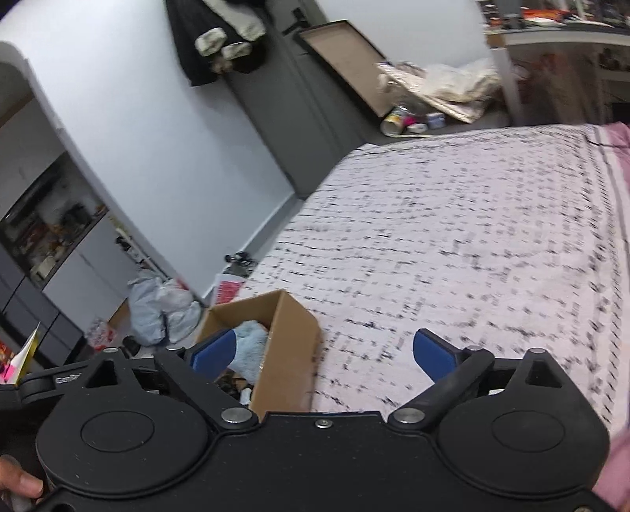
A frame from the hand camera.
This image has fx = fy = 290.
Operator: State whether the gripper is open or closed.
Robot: It is open.
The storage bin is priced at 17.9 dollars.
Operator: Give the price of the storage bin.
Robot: 17.9 dollars
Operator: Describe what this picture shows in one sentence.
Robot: A black gripper with blue pads is in a cluttered room, in front of a large surface covered by a white cloth with dark markings, with an open cardboard box beside it.
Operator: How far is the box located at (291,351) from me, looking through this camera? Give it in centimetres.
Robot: 32.2 cm
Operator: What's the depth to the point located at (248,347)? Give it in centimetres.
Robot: 35.4 cm
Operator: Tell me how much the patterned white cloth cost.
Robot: I can't tell its cost from the photo.
